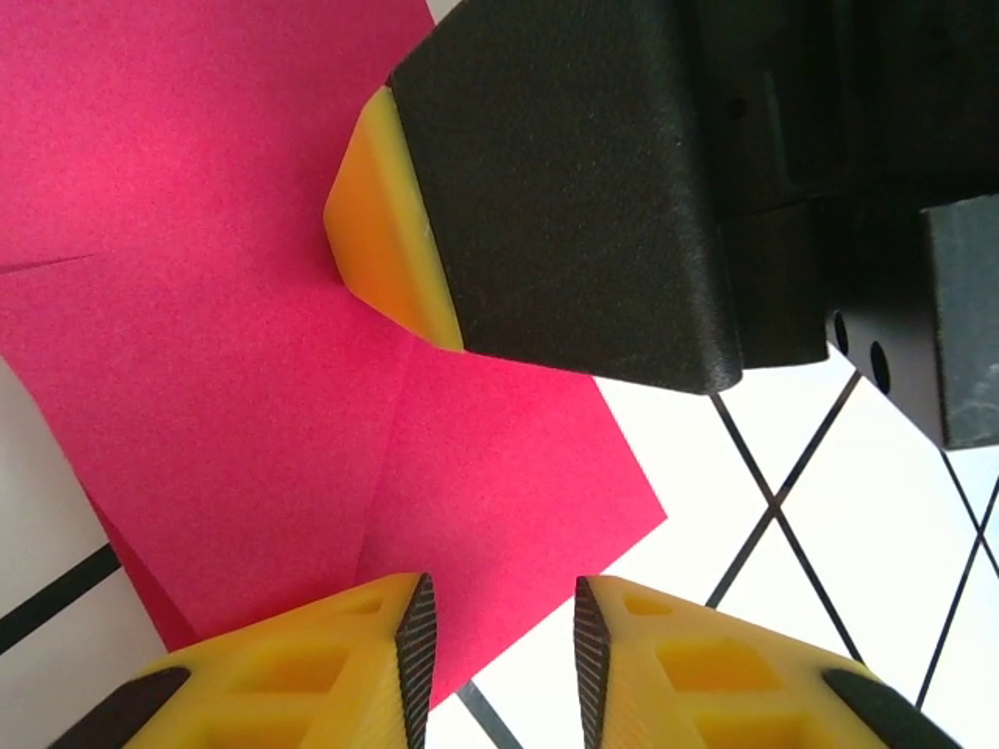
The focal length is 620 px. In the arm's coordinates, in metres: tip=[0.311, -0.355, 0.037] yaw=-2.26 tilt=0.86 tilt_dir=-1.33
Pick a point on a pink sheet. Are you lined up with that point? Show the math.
Pink sheet: at (272, 448)
Where the gripper would land if lowered straight down: (423, 582)
Error right in the picture: about -0.029 m
Error up in the picture: about 0.024 m
Picture right, in the arm's axes = (cos(yaw), sin(yaw)) = (cos(-2.26), sin(-2.26)) = (-0.636, -0.772)
Picture up, in the arm's axes = (-sin(yaw), cos(yaw)) = (0.772, -0.636)
Move = error right * picture right + error up * picture up = -0.029 * (-0.636, -0.772) + 0.024 * (0.772, -0.636) = (0.037, 0.007) m
Goal = tip + move = (0.311, -0.355) + (0.037, 0.007) = (0.348, -0.348) m
Distance to move = sqrt(0.037^2 + 0.007^2) = 0.038 m
Lined up (within 0.02 m)? 0.038 >= 0.02, so no
